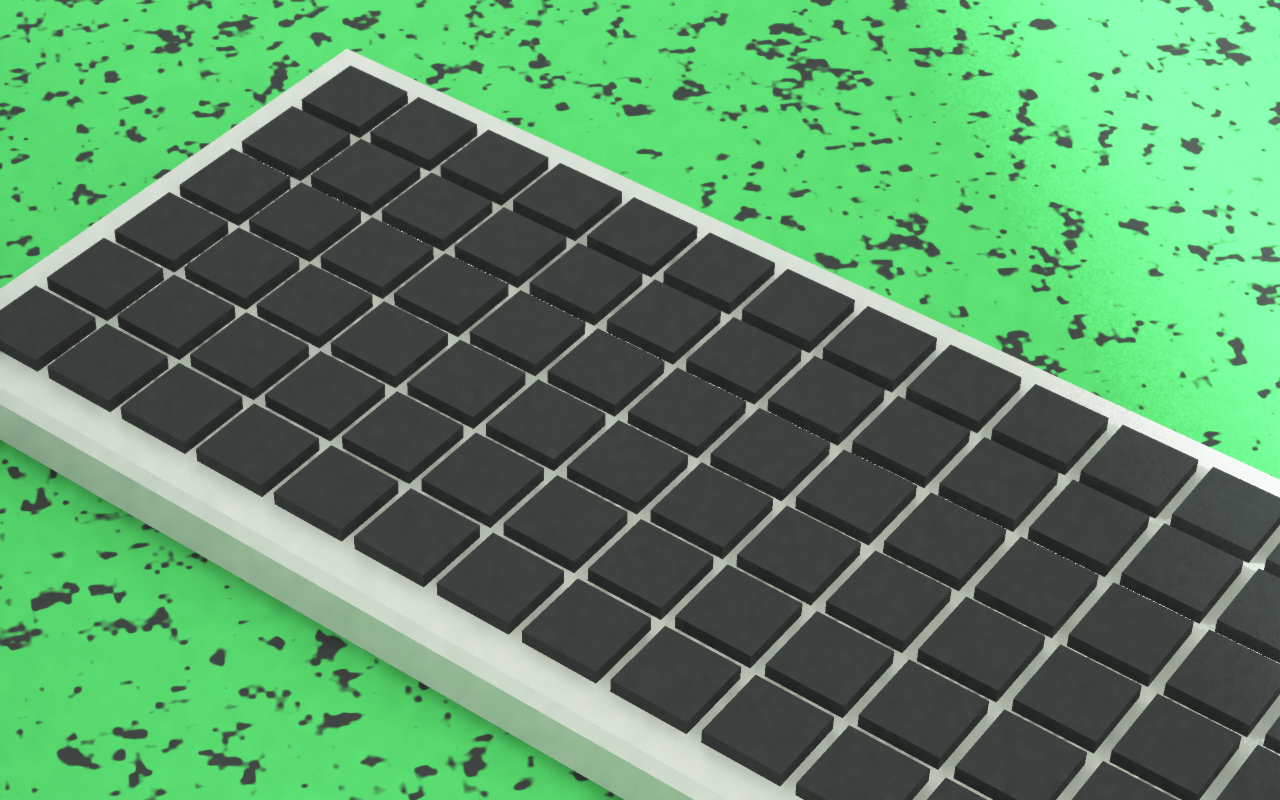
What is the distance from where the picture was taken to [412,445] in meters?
0.529

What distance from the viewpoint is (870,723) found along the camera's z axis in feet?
1.580

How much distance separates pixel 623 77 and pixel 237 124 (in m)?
0.091

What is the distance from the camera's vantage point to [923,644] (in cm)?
49.5

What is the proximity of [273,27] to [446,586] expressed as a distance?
0.203 meters

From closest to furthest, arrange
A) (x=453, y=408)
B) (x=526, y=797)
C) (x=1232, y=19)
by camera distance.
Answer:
1. (x=526, y=797)
2. (x=453, y=408)
3. (x=1232, y=19)

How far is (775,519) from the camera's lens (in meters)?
0.517

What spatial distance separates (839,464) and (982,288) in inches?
3.25

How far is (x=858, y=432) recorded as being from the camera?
0.540 m

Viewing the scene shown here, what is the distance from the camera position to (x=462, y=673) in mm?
496

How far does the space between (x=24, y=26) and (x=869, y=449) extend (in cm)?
24.2

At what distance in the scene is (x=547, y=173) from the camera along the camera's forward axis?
1.943ft

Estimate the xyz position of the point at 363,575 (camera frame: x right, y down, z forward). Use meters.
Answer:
(-0.049, 0.031, 0.508)

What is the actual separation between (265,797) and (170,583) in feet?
0.182

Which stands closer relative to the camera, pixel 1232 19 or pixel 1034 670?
pixel 1034 670

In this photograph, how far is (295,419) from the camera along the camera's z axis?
537 mm

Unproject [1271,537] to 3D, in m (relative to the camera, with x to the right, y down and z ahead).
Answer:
(0.115, 0.025, 0.521)

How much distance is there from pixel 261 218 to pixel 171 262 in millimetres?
22

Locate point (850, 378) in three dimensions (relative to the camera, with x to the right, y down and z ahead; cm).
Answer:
(4.0, -0.4, 54.6)

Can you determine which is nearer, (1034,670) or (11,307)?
(1034,670)

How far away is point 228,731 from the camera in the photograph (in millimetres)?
498

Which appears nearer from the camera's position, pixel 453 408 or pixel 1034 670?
pixel 1034 670

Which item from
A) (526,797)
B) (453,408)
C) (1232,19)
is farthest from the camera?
(1232,19)
